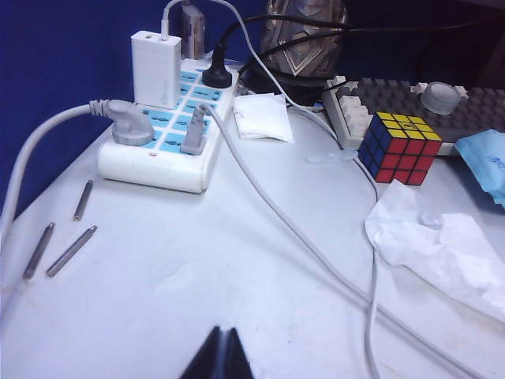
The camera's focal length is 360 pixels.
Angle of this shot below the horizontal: 37°
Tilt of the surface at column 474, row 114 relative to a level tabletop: 8°
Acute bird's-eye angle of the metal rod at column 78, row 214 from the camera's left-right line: 84°
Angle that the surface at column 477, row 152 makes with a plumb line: 42°
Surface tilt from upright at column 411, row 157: 0°
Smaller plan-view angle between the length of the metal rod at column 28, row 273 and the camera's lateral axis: 85°
